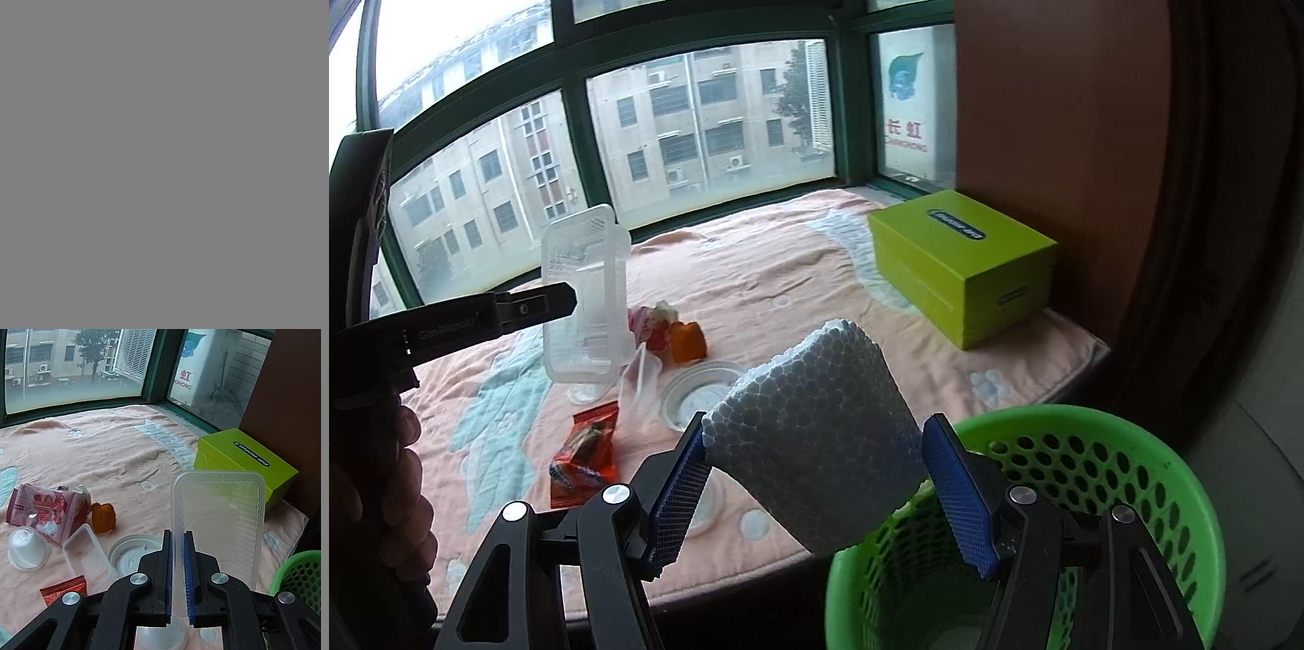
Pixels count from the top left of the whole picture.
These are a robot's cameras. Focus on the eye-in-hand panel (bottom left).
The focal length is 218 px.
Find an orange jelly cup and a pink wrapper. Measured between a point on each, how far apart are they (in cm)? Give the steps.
Orange jelly cup: at (104, 518), depth ≈ 31.5 cm
Pink wrapper: at (45, 512), depth ≈ 28.5 cm
Difference across the image ≈ 8.9 cm
Depth difference = 31.5 - 28.5 = 3.0 cm
Total distance = sqrt(difference across the image^2 + depth difference^2) = sqrt(8.9^2 + 3.0^2) = 9.4 cm
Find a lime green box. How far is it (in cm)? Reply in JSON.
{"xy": [242, 461], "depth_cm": 43.0}
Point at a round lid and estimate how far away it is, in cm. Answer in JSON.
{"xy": [129, 553], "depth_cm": 30.4}
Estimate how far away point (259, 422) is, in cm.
51.2
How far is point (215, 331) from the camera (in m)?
0.836
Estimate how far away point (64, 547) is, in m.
0.266
